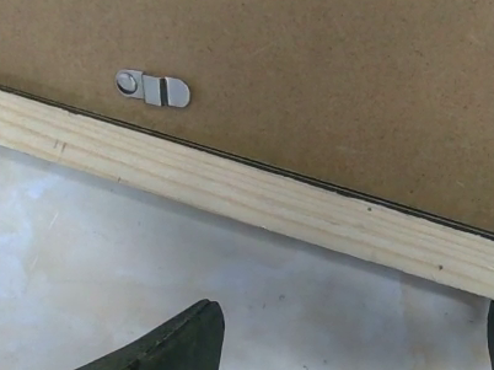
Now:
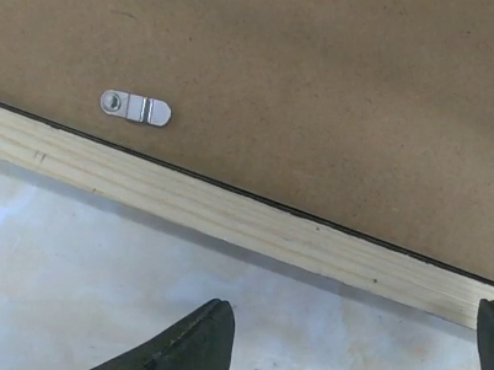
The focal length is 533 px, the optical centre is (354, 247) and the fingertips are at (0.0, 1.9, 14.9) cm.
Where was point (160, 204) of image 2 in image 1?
[190, 191]
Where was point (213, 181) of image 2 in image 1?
[248, 161]
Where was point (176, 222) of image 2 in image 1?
[208, 210]
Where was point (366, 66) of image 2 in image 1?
[413, 8]
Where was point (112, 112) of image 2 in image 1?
[130, 94]
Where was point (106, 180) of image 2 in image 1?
[131, 167]
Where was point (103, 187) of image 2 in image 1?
[129, 175]
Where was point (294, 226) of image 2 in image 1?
[342, 208]
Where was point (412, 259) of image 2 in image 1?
[484, 240]
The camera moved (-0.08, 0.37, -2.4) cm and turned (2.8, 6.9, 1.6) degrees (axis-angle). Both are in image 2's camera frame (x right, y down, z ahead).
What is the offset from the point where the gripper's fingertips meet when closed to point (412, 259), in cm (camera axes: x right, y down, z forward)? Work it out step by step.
Same point in image 1: (484, 240)
Lens distortion: small
With the camera's turn undone = (484, 240) rotated by (-2.8, -6.9, -1.6) degrees = (418, 263)
Disparity in x = 418 - 412 = 6 px, too small to triangulate
Depth ≈ 16.1 cm
Right of the camera = (x - centre x) · depth / focal length = (412 - 354) · 16.1 / 533 = 1.8 cm
Down from the camera = (y - centre y) · depth / focal length = (259 - 247) · 16.1 / 533 = 0.4 cm
From the fingertips = (right, down, depth) - fingertips = (1.8, 0.4, 16.1) - (0.0, 1.9, 14.9) = (1.8, -1.5, 1.2) cm
Is that point where the fingertips would close? no
